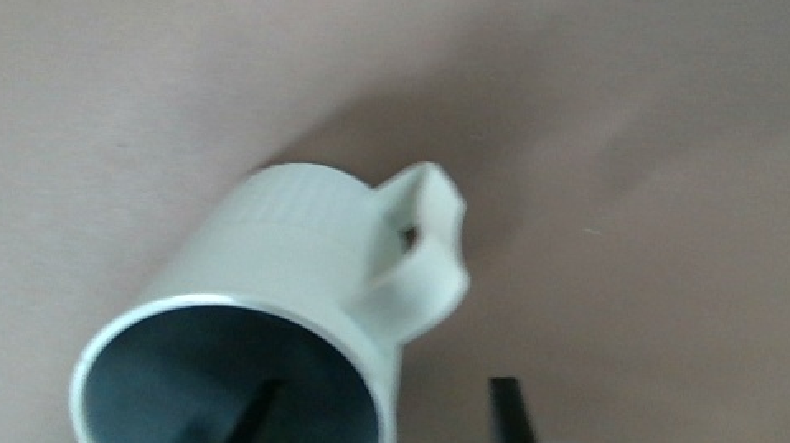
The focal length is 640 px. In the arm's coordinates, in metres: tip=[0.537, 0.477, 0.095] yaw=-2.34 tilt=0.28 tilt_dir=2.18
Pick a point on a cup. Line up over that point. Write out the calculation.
Cup: at (287, 256)
Going straight down, the gripper lands at: (392, 407)
Gap right in the picture ≈ -0.025 m
Gap up in the picture ≈ 0.040 m
Picture right, in the arm's axes = (cos(yaw), sin(yaw)) = (cos(-2.34), sin(-2.34)) = (-0.696, -0.718)
Picture up, in the arm's axes = (-sin(yaw), cos(yaw)) = (0.718, -0.696)
Move = gap right * picture right + gap up * picture up = -0.025 * (-0.696, -0.718) + 0.040 * (0.718, -0.696) = (0.046, -0.010) m
Target = tip + move = (0.537, 0.477) + (0.046, -0.010) = (0.583, 0.467) m
Length of the move = sqrt(0.046^2 + (-0.010)^2) = 0.047 m
Lined up to begin with (within 0.02 m)? 0.047 >= 0.02, so no
